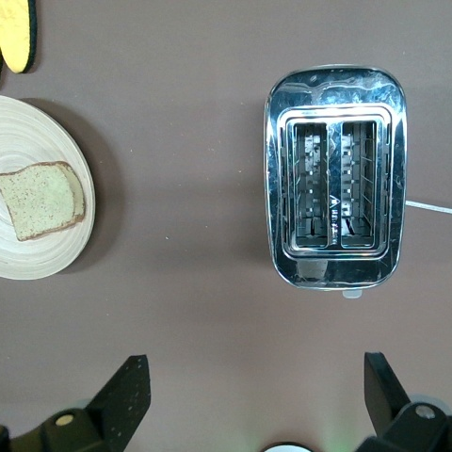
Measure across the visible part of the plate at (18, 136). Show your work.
Physical size: about 28.4 cm
Edge pixels: (36, 108), (36, 278)
Apparent size = 278 - 108 = 170 px
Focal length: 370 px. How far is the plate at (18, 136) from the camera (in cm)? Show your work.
Depth = focal length * physical size / apparent size = 370 * 28.4 / 170 = 61.8 cm
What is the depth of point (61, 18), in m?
0.552
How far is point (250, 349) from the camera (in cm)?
66.4
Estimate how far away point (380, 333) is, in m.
0.635
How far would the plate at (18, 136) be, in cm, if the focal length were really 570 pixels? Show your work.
Depth = focal length * physical size / apparent size = 570 * 28.4 / 170 = 95.2 cm
